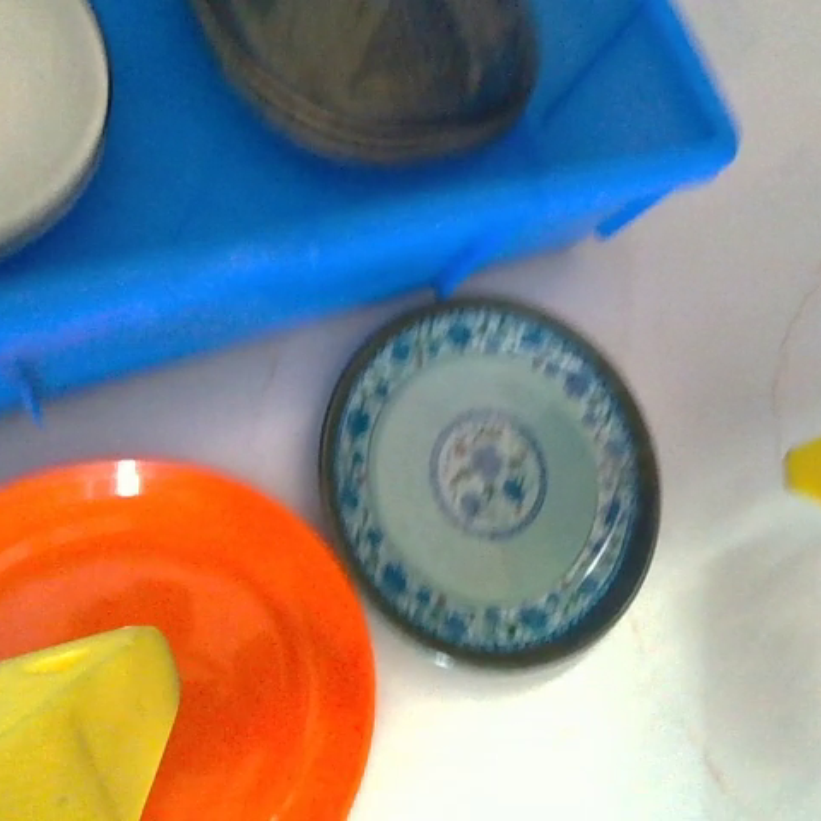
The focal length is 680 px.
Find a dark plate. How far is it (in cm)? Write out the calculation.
Location: (370, 69)
Edges: (231, 82), (534, 82)
Size in the image = 534 - 231 = 303 px
Actual size ≈ 12.7 cm
Depth = focal length · actual size / size in the image = 680 · 12.7 / 303 = 28.5 cm
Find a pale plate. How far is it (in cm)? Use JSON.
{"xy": [11, 120], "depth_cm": 21.0}
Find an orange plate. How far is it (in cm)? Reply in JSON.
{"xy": [250, 625], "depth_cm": 22.2}
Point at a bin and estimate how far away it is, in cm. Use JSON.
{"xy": [378, 223], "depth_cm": 17.8}
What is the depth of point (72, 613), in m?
0.201
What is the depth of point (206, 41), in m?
0.244
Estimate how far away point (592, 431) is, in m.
0.306
